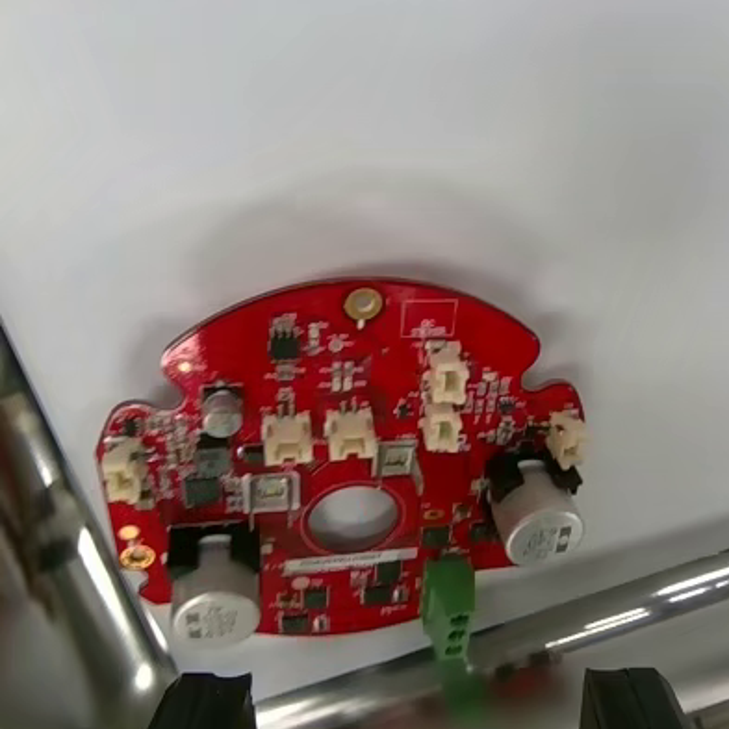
### Along whichever side is longest, how long is the green connector? Tell me briefly.
Roughly 24 mm.

### How far from the camera would you say the green connector is? Tell me briefly.
Roughly 154 mm.

### Tell me how far it is between the green connector @ (449, 590) and the circuit board @ (412, 410). Answer in a sentence.
I'd say 45 mm.

